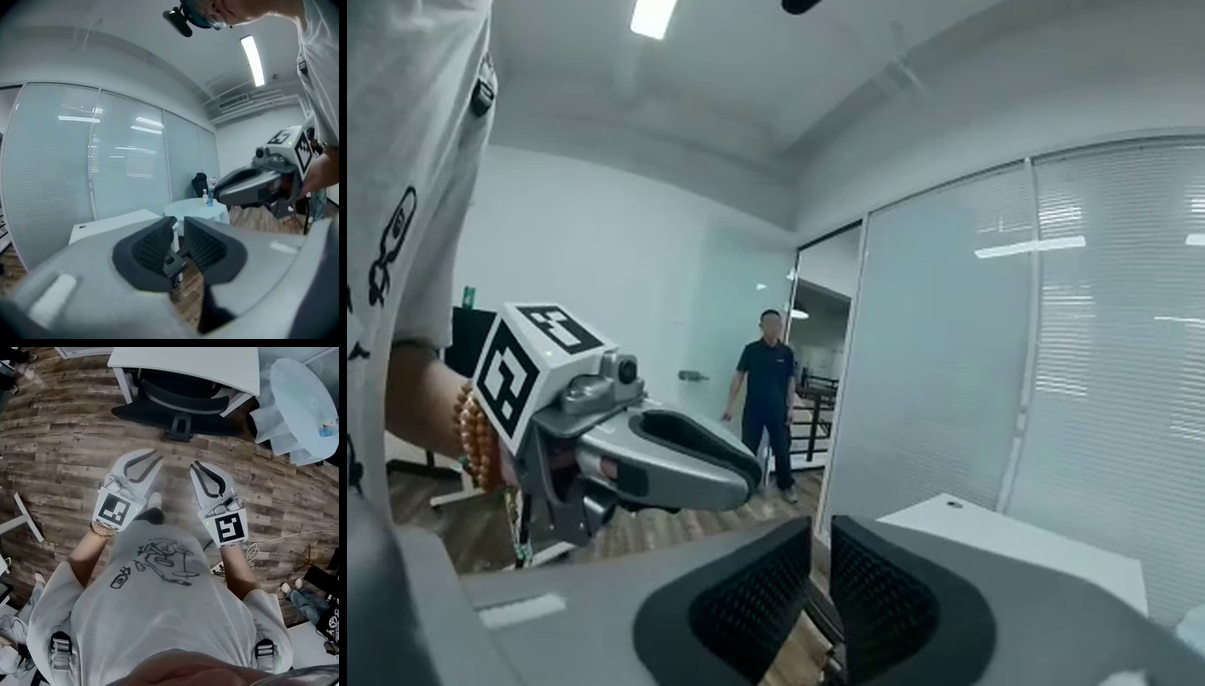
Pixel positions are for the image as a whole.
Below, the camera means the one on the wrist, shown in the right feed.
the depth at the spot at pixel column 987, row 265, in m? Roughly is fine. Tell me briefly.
Close to 1.2m.

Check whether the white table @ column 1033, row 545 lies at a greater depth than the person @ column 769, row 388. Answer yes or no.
no

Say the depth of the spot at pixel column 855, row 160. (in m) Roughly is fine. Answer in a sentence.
I'd say 2.3m.

